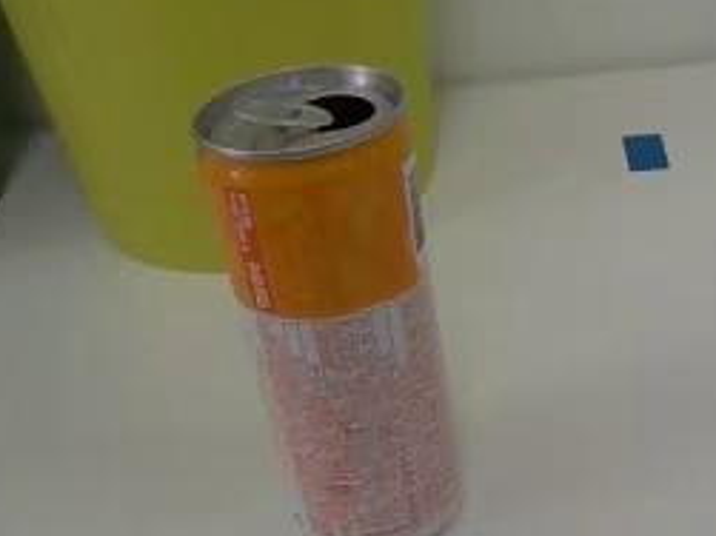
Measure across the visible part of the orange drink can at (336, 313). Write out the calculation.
Actual size ≈ 4.7 cm
Edges: (251, 330), (433, 294)
Size in pixels = sqrt((433 - 251)^2 + (330 - 294)^2) = 186 px
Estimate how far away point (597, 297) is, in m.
0.435
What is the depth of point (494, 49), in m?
0.616
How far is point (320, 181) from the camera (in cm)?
25.3
